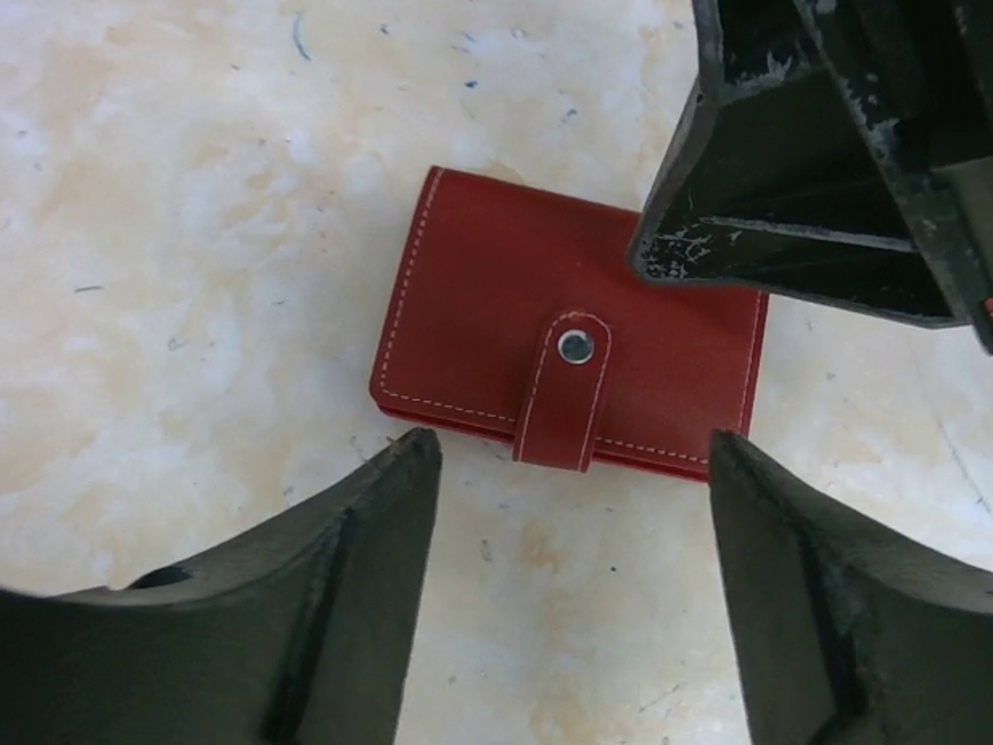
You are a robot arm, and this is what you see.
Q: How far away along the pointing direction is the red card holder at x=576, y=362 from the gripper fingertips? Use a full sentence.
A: Looking down the gripper's axis, the fingertips are behind the red card holder at x=576, y=362 by 38 mm.
